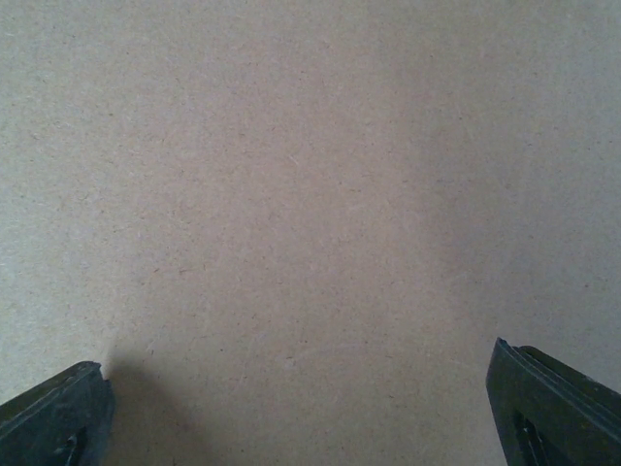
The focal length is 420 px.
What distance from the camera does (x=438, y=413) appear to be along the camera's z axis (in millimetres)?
111

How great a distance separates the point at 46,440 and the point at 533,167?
0.141 m

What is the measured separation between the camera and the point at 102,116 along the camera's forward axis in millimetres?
119

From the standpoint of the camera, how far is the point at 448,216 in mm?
123

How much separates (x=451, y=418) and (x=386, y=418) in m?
0.018

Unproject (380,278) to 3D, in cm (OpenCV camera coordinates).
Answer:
(1.9, 1.3, 11.7)

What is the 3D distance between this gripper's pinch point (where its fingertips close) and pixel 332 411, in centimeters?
1.9

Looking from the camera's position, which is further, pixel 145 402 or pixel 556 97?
pixel 556 97

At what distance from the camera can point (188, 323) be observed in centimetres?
10.9

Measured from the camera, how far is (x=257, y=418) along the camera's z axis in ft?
0.347

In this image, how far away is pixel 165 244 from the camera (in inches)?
4.44

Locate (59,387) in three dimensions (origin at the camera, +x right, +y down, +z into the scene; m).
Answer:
(-0.047, 0.029, 0.076)

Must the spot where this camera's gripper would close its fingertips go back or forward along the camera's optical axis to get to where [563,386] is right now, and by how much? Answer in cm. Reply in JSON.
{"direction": "back", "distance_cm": 2.3}

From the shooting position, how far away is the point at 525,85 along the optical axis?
13.6 centimetres

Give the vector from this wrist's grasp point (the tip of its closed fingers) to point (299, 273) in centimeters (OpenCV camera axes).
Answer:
(-0.1, -2.4, 2.0)

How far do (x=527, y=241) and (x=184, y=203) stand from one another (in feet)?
0.327

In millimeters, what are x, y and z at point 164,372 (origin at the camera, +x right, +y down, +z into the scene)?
(-38, 36, 105)

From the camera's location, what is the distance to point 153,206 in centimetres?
11.5

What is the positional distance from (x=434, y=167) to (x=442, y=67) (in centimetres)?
3.4

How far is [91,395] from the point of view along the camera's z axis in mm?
86

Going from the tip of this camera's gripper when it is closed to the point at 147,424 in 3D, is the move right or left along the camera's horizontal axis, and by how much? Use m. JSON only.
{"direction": "left", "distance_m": 0.039}

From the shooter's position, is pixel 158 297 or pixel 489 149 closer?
pixel 158 297

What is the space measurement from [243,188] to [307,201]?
1.9 centimetres

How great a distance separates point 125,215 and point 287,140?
51 mm
